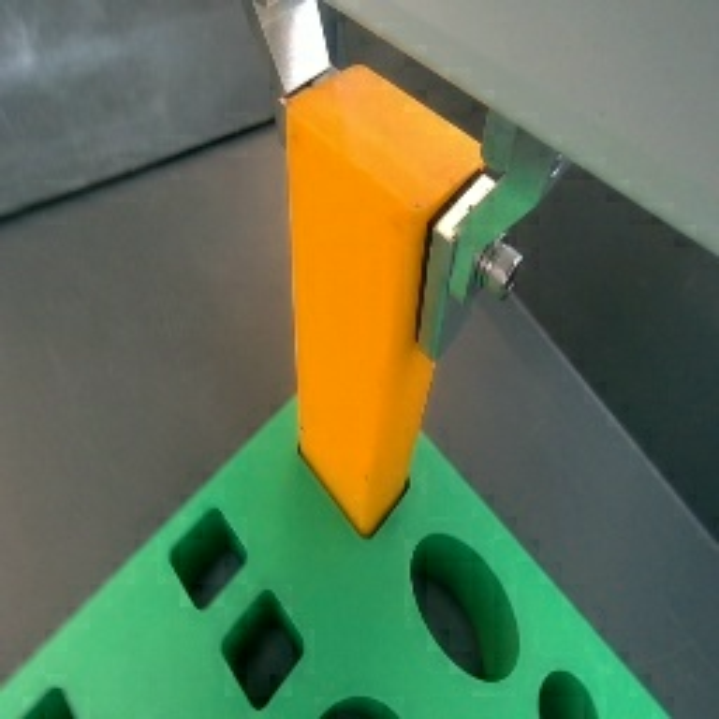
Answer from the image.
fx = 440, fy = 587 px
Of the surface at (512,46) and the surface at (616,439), the surface at (512,46) is higher.
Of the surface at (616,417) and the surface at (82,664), the surface at (616,417) is lower.
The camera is 25.4cm above the table.
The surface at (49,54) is 5.8cm above the table.
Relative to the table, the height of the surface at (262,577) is 4.9cm.
